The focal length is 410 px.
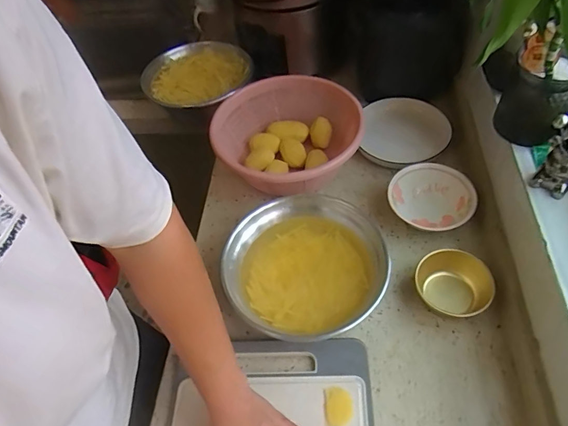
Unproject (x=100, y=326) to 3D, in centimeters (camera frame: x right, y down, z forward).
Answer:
(-17.4, 10.8, 39.2)

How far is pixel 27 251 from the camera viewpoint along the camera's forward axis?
0.920 ft

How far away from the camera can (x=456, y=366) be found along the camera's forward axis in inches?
23.06

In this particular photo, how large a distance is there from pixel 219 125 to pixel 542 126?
55.7cm

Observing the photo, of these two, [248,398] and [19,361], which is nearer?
[19,361]

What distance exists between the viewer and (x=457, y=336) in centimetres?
61.2

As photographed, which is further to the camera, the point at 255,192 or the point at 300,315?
the point at 255,192

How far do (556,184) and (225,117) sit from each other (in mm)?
591

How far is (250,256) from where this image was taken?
0.69 m

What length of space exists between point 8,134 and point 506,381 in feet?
2.11

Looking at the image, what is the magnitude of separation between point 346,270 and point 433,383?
0.684 ft

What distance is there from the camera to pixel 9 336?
11.16 inches

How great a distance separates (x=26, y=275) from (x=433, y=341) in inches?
21.46

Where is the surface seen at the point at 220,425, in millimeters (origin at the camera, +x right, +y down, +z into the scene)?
(-76, 254, 483)

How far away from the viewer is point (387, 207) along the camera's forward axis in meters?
0.77

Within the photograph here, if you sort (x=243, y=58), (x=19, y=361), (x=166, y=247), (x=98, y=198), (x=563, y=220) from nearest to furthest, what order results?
(x=19, y=361) < (x=98, y=198) < (x=166, y=247) < (x=563, y=220) < (x=243, y=58)

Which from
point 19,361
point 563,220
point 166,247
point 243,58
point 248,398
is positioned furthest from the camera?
point 243,58

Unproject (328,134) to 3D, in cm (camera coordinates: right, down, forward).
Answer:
(9.6, -16.6, 87.3)

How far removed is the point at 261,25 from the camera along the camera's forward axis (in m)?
0.92

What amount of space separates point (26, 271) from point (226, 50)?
0.85 m

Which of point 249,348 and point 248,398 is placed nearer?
point 248,398

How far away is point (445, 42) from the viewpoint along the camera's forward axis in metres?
0.89

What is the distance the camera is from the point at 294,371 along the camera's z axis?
1.989 feet
